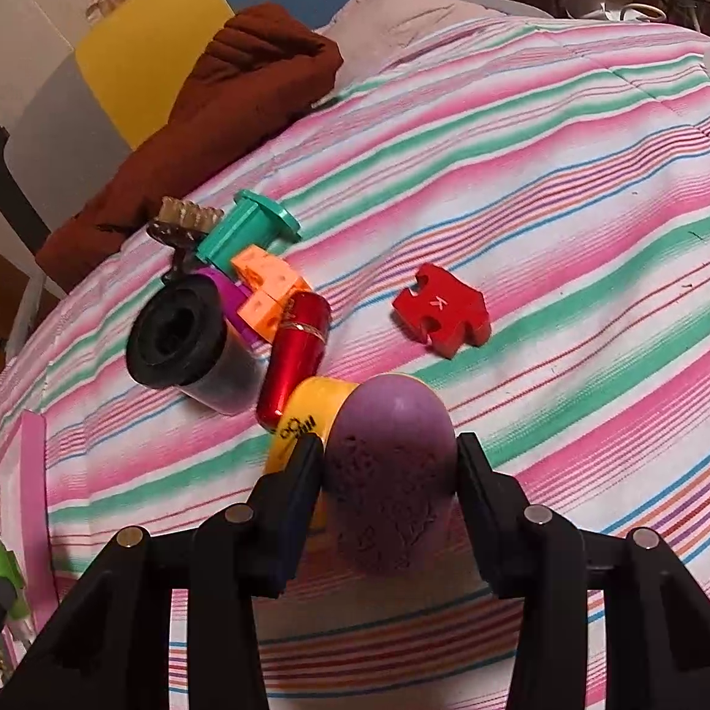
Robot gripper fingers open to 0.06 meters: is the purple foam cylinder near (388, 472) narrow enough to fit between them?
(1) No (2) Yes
2
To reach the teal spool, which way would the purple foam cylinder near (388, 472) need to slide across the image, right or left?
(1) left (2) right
1
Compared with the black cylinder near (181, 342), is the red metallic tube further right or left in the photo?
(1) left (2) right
2
